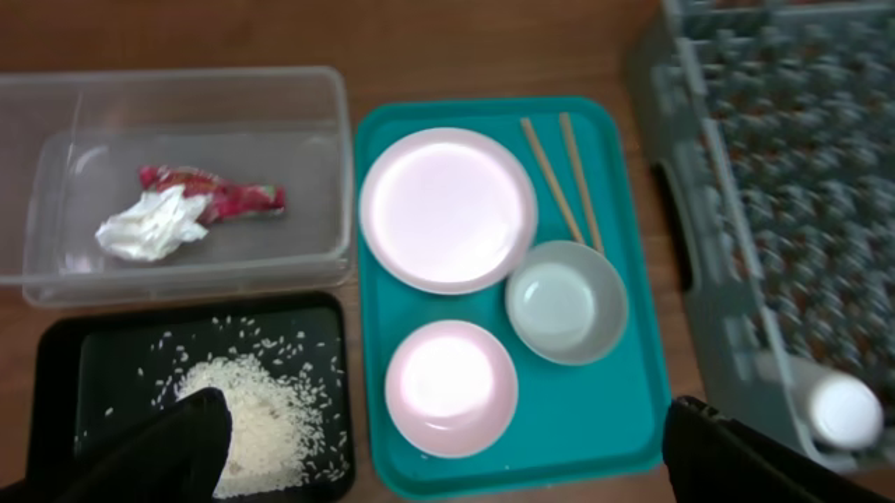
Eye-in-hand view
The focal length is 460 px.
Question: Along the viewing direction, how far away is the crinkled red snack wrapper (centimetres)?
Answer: 45.3 cm.

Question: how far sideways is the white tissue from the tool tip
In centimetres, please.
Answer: Left by 28.2 cm.

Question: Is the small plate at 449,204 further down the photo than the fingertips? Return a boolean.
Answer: False.

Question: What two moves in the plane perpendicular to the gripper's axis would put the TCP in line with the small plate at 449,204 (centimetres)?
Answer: Left by 0.1 cm / down by 9.9 cm.

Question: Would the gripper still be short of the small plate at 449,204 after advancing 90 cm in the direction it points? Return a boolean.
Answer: False

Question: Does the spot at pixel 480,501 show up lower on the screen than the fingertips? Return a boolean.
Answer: True.

